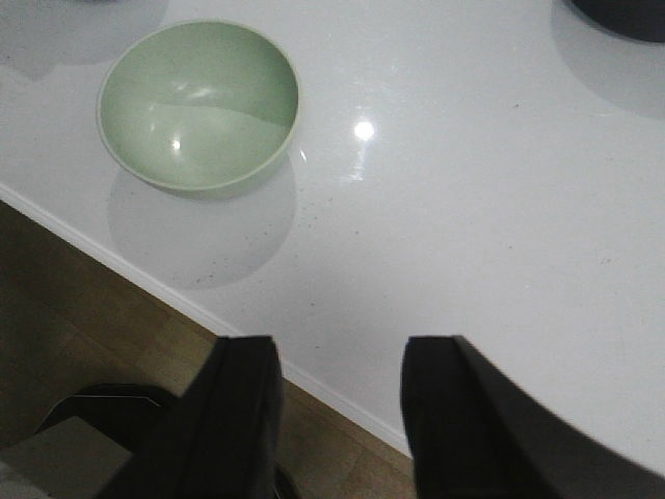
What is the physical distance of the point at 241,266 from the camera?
1.176 ft

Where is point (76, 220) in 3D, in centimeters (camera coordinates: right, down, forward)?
(-18.1, -1.2, 37.0)

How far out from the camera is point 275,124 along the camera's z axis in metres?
0.38

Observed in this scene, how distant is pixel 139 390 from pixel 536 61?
939mm

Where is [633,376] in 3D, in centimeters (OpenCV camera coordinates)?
(19.8, 9.1, 33.6)

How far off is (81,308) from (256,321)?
3.017 feet

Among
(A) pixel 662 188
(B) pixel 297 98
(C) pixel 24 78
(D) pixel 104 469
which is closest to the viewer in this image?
(B) pixel 297 98

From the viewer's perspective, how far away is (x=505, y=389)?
8.7cm

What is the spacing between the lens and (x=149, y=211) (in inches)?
14.62

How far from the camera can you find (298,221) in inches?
14.60

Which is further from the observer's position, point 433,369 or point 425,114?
point 425,114

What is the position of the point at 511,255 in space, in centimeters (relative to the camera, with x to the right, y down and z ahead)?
(13.0, 1.3, 36.5)

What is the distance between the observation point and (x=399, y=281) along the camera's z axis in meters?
0.36

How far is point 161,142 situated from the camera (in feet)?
1.23

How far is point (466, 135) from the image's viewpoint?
1.311 ft

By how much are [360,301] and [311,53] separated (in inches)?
8.38

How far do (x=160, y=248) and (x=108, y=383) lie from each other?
2.720 feet

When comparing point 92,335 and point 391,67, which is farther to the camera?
point 92,335

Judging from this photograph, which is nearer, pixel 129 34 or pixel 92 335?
pixel 129 34

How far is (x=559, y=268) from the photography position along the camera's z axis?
14.22 inches

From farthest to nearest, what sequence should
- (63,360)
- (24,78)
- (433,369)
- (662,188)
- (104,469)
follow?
(63,360), (104,469), (24,78), (662,188), (433,369)

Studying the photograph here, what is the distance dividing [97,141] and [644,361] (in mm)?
417

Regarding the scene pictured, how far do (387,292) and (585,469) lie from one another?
28.6cm
